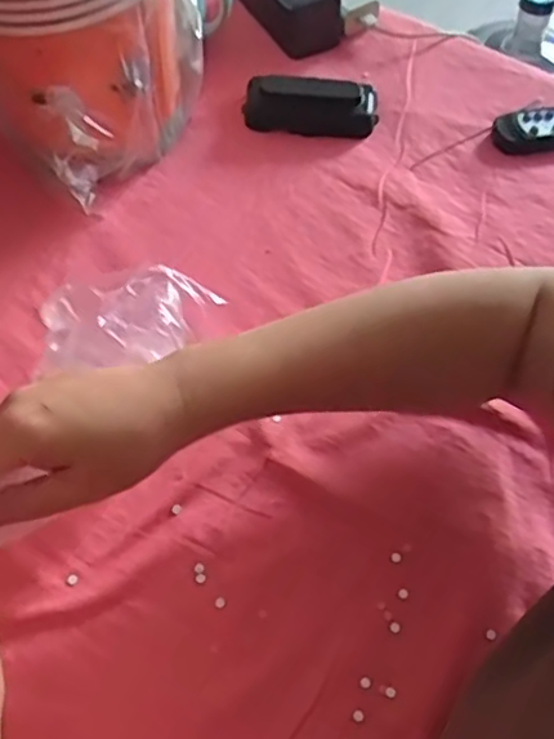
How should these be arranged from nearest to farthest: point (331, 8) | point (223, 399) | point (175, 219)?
point (223, 399), point (175, 219), point (331, 8)

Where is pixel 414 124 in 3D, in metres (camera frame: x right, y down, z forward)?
(0.116, -0.205, 0.612)

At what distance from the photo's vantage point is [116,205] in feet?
1.844

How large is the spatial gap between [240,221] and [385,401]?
220 millimetres

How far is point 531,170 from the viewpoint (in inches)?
22.78

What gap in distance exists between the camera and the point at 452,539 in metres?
0.413

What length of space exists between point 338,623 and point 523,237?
0.315 m

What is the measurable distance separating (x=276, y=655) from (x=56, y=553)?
5.45 inches

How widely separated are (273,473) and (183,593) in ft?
0.286

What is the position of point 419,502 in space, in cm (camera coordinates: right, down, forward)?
(8.6, 8.0, 42.6)

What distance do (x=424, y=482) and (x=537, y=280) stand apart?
0.137 m

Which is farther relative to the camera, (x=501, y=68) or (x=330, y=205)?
(x=501, y=68)

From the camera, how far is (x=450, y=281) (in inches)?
14.63

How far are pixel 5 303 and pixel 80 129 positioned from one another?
131 millimetres

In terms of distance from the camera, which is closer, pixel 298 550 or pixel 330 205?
pixel 298 550

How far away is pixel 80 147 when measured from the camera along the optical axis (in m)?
0.525

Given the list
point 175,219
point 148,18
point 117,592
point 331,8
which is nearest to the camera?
point 117,592

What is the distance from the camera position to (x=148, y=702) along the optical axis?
367mm

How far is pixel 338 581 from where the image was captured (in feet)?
1.308

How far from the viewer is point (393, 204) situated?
0.558 metres

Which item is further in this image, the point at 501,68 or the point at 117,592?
the point at 501,68

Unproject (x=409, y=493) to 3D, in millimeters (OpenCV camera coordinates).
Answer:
(80, 75, 428)

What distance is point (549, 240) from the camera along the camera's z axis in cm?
53.1
